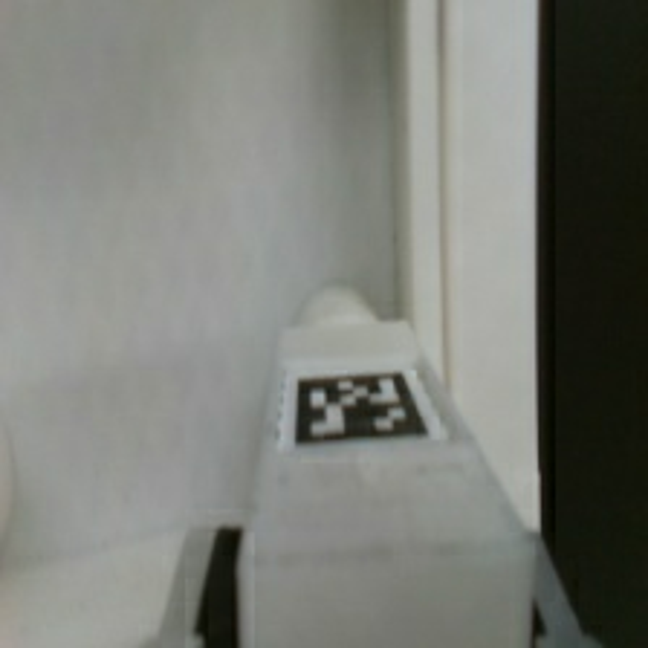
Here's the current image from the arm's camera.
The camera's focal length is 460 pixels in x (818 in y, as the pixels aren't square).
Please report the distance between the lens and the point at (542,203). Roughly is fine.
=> Around 135 millimetres.
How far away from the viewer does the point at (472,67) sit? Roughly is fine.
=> It's about 104 millimetres away.
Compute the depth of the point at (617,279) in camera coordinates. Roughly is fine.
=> It's roughly 139 millimetres from the lens.
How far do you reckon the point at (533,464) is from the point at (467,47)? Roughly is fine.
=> They're about 60 millimetres apart.
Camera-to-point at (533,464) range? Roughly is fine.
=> It's 115 millimetres away.
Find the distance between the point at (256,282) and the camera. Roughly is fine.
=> That's 134 millimetres.
